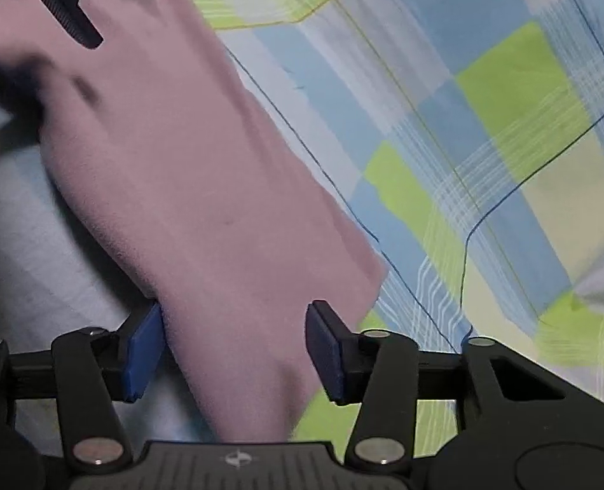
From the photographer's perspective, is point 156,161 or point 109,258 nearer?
point 109,258

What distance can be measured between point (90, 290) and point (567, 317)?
2.257 feet

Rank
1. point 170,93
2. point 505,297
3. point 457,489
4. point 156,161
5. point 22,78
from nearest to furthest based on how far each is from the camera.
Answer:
1. point 457,489
2. point 22,78
3. point 156,161
4. point 170,93
5. point 505,297

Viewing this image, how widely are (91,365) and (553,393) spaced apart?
0.273ft

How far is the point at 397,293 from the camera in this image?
0.374 metres

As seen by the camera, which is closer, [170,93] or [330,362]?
[330,362]

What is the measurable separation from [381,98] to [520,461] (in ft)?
1.929

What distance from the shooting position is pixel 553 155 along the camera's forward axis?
624 mm

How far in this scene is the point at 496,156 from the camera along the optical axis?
63.2cm

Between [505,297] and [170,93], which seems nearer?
[170,93]

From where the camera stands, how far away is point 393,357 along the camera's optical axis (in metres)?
0.091

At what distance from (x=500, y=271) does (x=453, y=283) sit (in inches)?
7.92

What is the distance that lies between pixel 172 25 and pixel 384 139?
331mm

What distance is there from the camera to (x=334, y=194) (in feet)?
1.232

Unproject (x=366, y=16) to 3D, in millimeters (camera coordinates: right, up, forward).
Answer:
(91, 292, 570)

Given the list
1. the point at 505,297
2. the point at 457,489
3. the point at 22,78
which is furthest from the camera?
the point at 505,297

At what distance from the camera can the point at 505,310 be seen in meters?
0.617

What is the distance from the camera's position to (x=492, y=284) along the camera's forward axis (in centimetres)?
62.4

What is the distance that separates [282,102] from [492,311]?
0.369 metres

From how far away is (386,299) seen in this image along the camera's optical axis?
13.92 inches

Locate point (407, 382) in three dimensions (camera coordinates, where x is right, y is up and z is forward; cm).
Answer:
(1.9, -2.4, 8.1)

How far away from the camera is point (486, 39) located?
57.1cm

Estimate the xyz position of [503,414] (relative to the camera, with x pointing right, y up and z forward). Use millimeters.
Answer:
(32, -27, 67)
